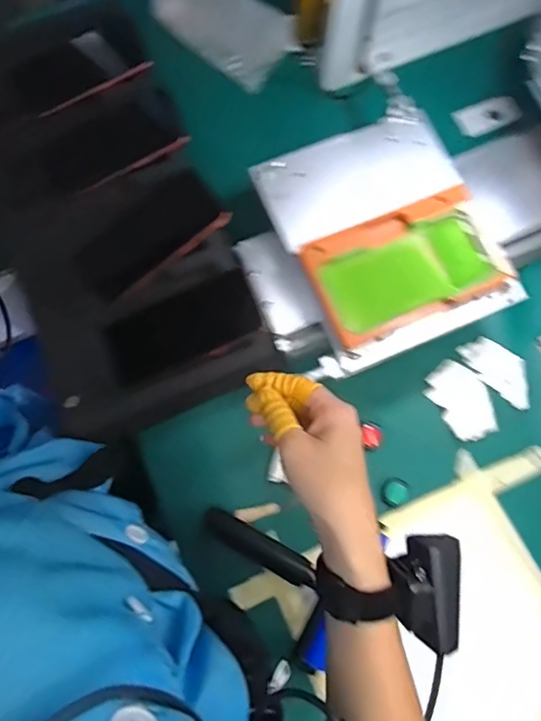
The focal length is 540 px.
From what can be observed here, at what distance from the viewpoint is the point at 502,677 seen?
573mm

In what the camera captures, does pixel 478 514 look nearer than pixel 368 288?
No

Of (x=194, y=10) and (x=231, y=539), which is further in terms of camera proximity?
(x=194, y=10)

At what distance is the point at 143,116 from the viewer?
0.612 metres

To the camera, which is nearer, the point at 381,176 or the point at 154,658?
the point at 154,658

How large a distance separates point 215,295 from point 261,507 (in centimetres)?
23.8

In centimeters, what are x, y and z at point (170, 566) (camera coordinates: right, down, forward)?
(-8.1, 16.6, 43.8)

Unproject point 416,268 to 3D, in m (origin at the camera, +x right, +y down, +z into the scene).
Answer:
(0.143, -0.090, 0.528)

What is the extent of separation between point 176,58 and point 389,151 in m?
0.297

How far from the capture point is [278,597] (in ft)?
1.909

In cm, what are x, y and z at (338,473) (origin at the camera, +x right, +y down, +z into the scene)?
(4.3, 7.1, 34.2)

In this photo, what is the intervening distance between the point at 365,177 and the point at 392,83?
0.110m

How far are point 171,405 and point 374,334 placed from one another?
0.789ft

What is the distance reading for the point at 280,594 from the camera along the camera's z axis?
58.4 centimetres

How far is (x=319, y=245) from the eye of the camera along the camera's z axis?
528 mm

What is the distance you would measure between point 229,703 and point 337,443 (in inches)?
6.69

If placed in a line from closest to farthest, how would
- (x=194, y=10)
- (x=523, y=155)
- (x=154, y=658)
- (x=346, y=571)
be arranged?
1. (x=154, y=658)
2. (x=346, y=571)
3. (x=523, y=155)
4. (x=194, y=10)

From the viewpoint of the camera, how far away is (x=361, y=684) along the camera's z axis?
344mm

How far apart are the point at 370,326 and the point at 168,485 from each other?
28.5 centimetres

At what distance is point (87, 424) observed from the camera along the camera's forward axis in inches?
20.91

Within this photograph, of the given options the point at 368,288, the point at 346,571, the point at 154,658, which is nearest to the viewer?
the point at 154,658

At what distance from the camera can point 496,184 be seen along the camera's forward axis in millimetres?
605

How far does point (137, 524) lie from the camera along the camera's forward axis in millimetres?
445
